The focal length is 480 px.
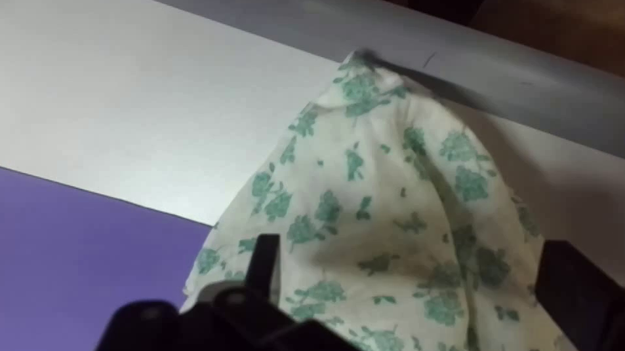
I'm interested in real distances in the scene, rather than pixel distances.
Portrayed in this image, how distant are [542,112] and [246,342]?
0.174 m

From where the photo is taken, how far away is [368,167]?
6.98 inches

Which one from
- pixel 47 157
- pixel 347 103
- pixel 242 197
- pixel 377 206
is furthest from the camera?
pixel 47 157

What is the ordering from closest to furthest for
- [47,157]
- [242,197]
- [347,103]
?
[347,103]
[242,197]
[47,157]

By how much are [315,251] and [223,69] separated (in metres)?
0.103

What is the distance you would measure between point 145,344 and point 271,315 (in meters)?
0.027

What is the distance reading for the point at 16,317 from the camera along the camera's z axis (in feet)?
0.844

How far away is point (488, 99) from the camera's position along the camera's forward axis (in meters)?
0.217

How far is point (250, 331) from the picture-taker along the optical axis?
10.1 cm

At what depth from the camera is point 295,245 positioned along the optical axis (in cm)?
18.9

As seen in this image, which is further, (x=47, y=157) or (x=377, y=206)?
(x=47, y=157)

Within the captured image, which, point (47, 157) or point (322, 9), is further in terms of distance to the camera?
point (47, 157)

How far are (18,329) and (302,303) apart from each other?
17.1 cm

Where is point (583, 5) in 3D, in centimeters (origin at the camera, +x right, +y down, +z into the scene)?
(51.3, -32.2, 91.9)

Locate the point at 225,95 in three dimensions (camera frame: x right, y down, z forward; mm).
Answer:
(-42, -38, 234)

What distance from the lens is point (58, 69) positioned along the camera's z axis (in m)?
0.246

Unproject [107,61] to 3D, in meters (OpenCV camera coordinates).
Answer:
(-0.101, -0.056, 0.242)

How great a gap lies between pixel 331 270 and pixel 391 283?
0.023m

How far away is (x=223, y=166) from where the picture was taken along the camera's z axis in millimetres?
236

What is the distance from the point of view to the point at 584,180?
21.2cm

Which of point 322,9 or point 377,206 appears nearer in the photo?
point 377,206

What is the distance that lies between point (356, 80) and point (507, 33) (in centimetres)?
86.0

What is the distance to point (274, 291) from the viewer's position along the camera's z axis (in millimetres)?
134
